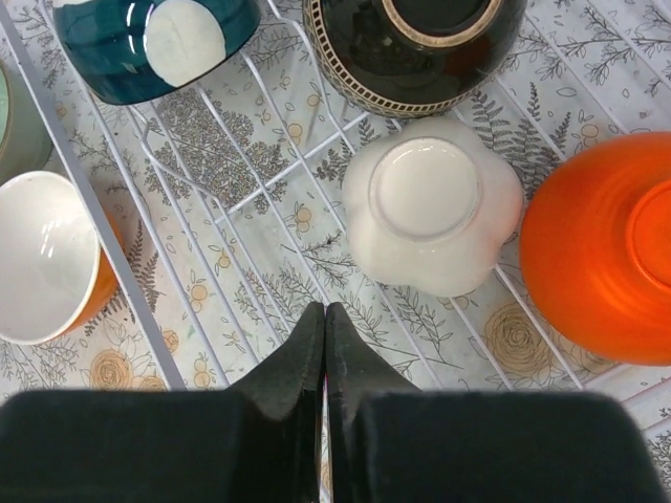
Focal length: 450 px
How far does the camera sit from the upturned orange bowl at (655, 246)? Answer in cm. A rough figure will do. Don't use digits.

eighteen centimetres

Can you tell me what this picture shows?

Several colourful bowls and cups sit on and around a white wire rack over a plant-patterned surface, with a dark gripper at the bottom edge.

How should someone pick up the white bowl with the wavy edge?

Gently, gripping it by the sides

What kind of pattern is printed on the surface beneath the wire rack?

Leaves, sprigs and flowers

Need to know the nearer one: the upturned white bowl at (432, 204) or the spot at pixel (322, 191).

the upturned white bowl at (432, 204)

